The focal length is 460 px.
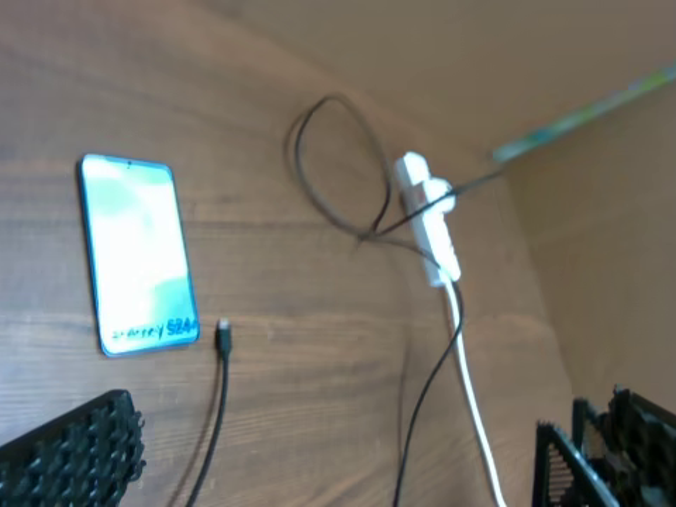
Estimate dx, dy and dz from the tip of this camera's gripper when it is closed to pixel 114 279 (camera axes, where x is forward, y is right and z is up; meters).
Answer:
(0.250, -0.168, 0.015)

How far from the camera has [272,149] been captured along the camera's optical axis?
530 millimetres

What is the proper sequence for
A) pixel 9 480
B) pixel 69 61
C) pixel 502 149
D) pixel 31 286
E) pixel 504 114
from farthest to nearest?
pixel 502 149
pixel 504 114
pixel 69 61
pixel 31 286
pixel 9 480

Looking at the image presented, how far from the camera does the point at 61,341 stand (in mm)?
316

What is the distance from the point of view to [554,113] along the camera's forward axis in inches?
35.69

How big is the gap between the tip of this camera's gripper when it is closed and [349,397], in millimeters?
405

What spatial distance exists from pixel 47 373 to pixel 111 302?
61mm

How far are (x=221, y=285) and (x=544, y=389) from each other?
67.5 cm

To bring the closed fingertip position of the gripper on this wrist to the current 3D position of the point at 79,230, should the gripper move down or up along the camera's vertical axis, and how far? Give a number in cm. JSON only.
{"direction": "up", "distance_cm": 5.1}

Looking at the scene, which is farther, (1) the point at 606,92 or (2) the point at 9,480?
(1) the point at 606,92

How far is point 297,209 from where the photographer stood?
52.4 cm

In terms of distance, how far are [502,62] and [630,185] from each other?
1.303ft

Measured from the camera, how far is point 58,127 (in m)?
0.365

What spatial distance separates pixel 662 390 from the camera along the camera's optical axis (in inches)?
32.14

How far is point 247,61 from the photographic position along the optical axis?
0.552 m

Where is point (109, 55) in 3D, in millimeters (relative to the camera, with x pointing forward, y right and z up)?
(419, -206, 178)

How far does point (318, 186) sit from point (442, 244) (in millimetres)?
227

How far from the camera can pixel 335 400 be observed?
466mm

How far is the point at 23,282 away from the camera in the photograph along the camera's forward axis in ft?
1.024

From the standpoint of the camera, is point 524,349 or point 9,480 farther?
point 524,349

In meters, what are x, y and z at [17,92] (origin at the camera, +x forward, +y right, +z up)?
(0.353, -0.240, 0.121)

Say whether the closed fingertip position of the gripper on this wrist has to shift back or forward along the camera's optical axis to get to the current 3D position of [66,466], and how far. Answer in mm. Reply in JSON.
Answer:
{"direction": "back", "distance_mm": 21}

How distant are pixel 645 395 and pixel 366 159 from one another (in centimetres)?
69.8

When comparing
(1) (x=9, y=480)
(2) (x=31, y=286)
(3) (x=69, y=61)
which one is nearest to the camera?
(1) (x=9, y=480)

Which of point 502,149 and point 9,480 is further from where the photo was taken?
point 502,149

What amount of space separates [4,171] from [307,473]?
34.0 centimetres

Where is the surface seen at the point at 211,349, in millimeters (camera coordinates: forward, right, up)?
(390, -106, -81)
